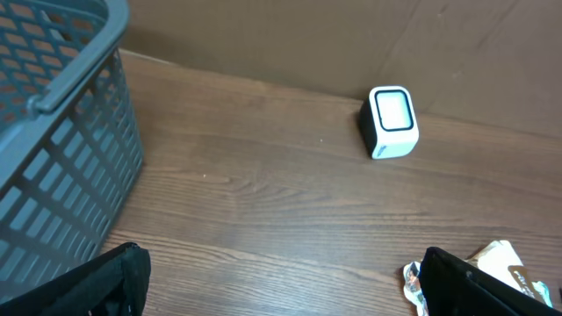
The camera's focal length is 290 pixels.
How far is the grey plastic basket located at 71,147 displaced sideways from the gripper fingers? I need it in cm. Left 20.1 cm.
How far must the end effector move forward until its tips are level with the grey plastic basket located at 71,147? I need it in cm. ~17.7 cm.
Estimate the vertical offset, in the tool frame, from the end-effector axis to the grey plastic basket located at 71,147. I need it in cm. Down 3.8 cm.
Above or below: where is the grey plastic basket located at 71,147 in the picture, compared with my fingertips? Above.
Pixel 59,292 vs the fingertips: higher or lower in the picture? Lower.
